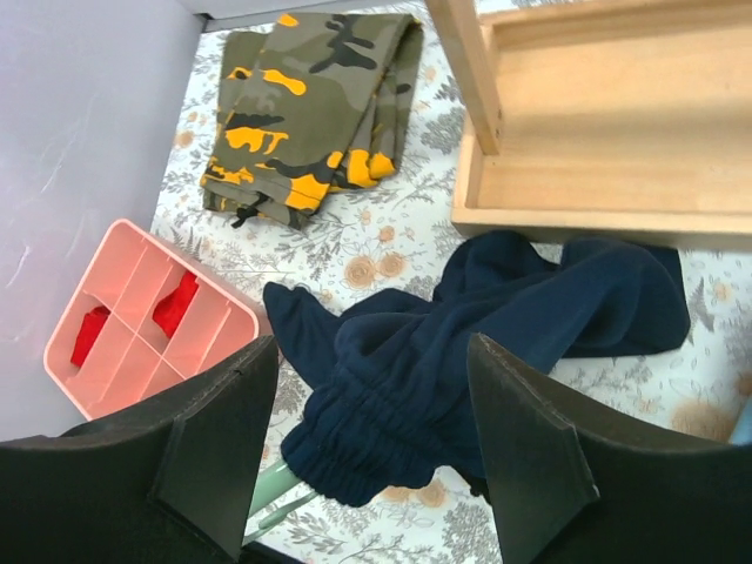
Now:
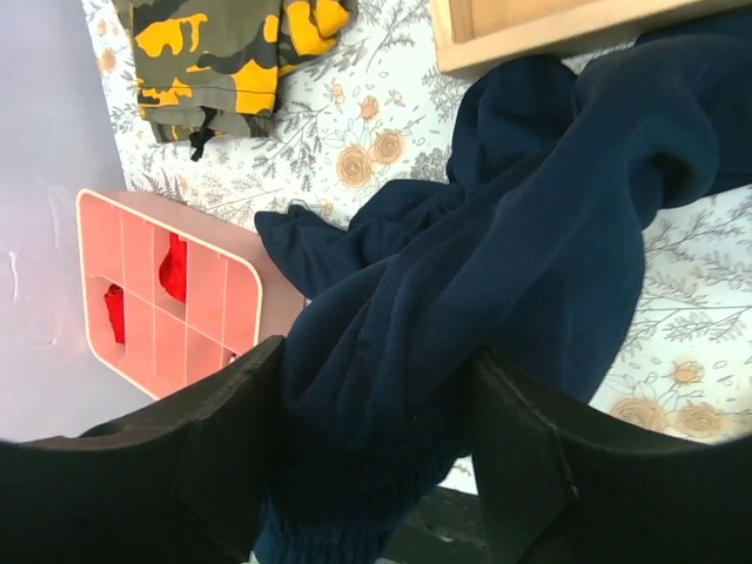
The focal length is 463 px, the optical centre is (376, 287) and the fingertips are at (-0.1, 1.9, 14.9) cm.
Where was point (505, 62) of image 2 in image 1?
[495, 231]
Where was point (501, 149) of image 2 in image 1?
[477, 284]
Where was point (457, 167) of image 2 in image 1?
[443, 290]
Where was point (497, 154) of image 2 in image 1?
[474, 288]
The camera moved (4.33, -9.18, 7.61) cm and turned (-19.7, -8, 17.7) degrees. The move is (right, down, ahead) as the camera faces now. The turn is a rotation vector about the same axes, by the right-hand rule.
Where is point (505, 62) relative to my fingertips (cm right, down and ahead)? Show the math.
In image 1: (495, 231)
Lens distortion: small
Without the rotation = (495, 231) rotated by (19.7, 8, -17.7) degrees = (532, -3)
Parallax in y = -3 - 62 = -65 px
Pixels from centre = -3 - 287 = -290 px
Depth = (focal length * move down - pixels from centre * move ahead) / parallax = (463 * (-9.18) - (-290) * 7.61) / (-65) = (-4250.34 - (-2206.9)) / (-65) = -2043.44 / (-65) = 31.4 cm
Right of the camera ≈ 8.9 cm
Down from the camera ≈ -15.4 cm
From the fingertips = (right, down, depth) - fingertips = (8.9, -15.4, 31.4) - (-0.1, 1.9, 14.9) = (9.0, -17.3, 16.5) cm
Between the fingers? no
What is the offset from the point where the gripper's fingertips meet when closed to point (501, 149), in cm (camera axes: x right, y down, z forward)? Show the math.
In image 1: (477, 284)
Lens distortion: small
Without the rotation = (477, 284) rotated by (19.7, 8, -17.7) degrees = (525, 70)
Parallax in y = 70 - 149 = -79 px
Pixels from centre = 70 - 287 = -217 px
Depth = (focal length * move down - pixels from centre * move ahead) / parallax = (463 * (-9.18) - (-217) * 7.61) / (-79) = (-4250.34 - (-1651.37)) / (-79) = -2598.97 / (-79) = 32.9 cm
Right of the camera = (x - centre x) * depth / focal length = (501 - 376) * 32.9 / 463 = 8.9 cm
Down from the camera = (y - centre y) * depth / focal length = (149 - 287) * 32.9 / 463 = -9.8 cm
From the fingertips = (right, down, depth) - fingertips = (8.9, -9.8, 32.9) - (-0.1, 1.9, 14.9) = (9.0, -11.7, 18.0) cm
Between the fingers? no
